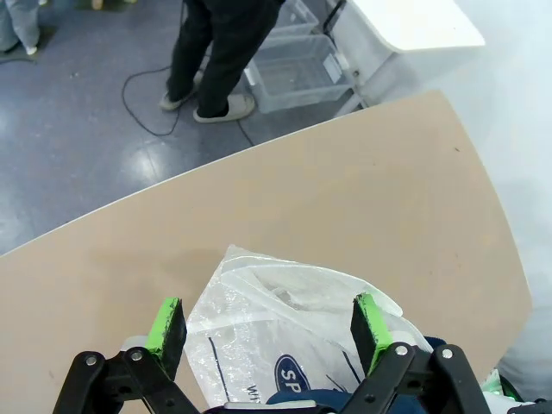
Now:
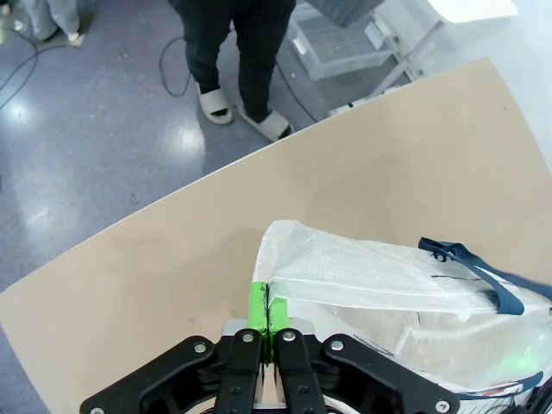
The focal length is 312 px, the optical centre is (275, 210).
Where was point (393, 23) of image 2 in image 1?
[354, 56]
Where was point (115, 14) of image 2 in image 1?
[74, 31]
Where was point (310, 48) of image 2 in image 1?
[259, 79]
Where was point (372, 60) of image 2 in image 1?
[327, 94]
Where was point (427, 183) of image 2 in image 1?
[338, 240]
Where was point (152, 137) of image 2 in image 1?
[91, 163]
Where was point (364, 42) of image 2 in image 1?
[321, 75]
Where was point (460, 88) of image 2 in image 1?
[397, 125]
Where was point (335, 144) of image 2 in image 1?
[220, 192]
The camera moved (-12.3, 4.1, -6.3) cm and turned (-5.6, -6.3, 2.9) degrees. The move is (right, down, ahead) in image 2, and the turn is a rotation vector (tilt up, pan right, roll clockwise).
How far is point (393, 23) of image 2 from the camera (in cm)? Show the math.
Same point in image 1: (354, 56)
Lens distortion: too large to triangulate
Depth by eye ~ 152.1 cm
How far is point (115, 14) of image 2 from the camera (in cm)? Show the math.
Same point in image 1: (74, 31)
Lens distortion: too large to triangulate
Depth by eye ~ 135.8 cm
